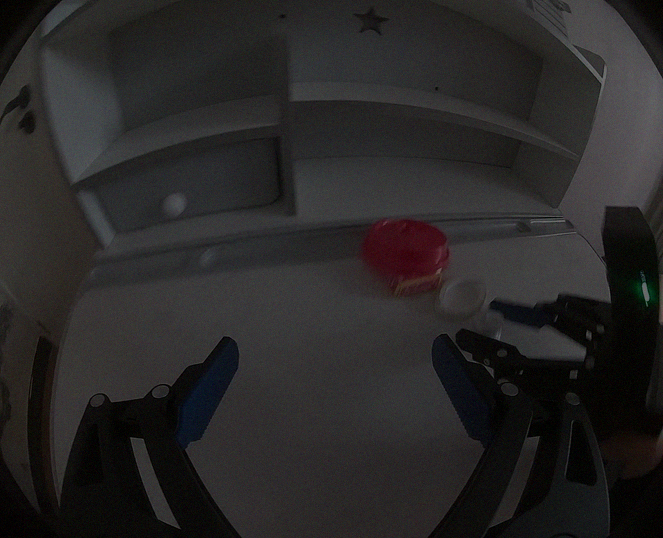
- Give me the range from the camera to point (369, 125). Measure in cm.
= 34.3
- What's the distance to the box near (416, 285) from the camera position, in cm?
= 20.4
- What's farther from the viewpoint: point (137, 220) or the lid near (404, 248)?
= point (137, 220)
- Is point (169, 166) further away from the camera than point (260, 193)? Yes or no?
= No.
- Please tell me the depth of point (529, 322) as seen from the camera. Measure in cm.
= 15.3
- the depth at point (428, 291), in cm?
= 21.2
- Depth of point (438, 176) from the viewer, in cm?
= 35.7
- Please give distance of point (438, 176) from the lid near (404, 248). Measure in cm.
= 22.9
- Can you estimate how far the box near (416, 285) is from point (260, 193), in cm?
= 18.7
